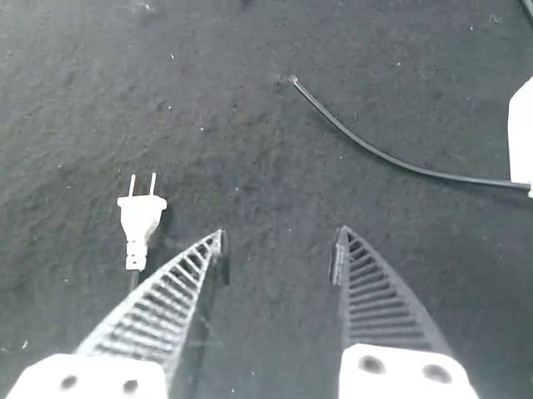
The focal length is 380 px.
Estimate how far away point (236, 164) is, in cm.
21.1
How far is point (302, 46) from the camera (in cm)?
23.1
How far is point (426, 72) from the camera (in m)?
0.21
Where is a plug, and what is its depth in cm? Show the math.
Location: (142, 218)
Endpoints: (121, 225), (160, 219)
Span in the image = √((160 − 121)² + (225 − 219)²) = 39 px
Physical span ≈ 2.0 cm
Distance = focal length × physical span ÷ span in the image = 380 × 2.0 ÷ 39 = 19.5 cm
